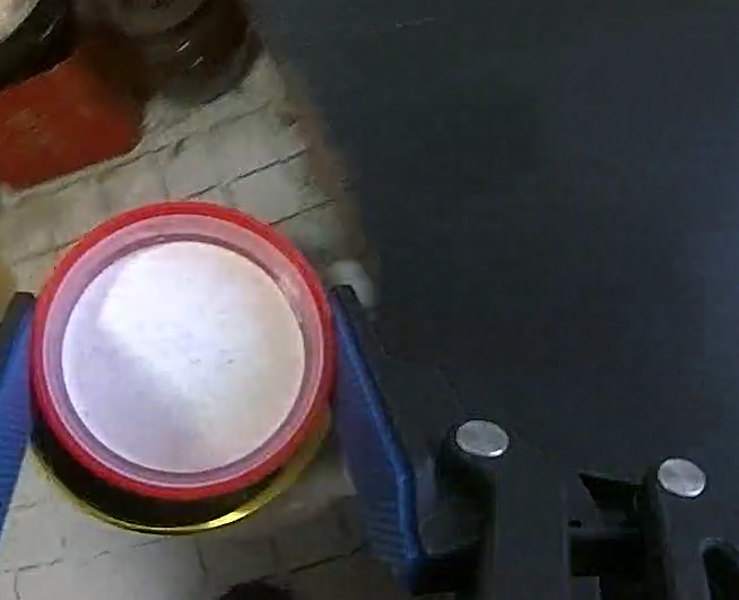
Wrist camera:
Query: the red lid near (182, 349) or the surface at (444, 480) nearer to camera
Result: the surface at (444, 480)
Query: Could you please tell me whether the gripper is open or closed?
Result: The gripper is open, with its fingers spread apart around a round container.
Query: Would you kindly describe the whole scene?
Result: A round container with a red rim and a whitish, translucent top sits between two blue gripper fingers. Below it is a pale paved floor, with a reddish object and some dark items at the upper left. A large dark surface fills much of the right side, and black gripper parts with two silvery round caps are at the lower right.
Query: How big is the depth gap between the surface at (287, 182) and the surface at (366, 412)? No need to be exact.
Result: 38 inches
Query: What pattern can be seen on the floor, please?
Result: Pale blocks with dark joint lines
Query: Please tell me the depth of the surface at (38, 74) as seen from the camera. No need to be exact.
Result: 32 inches
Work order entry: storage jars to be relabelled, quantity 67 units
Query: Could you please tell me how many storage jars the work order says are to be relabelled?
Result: The work order lists 67 units to be relabelled.
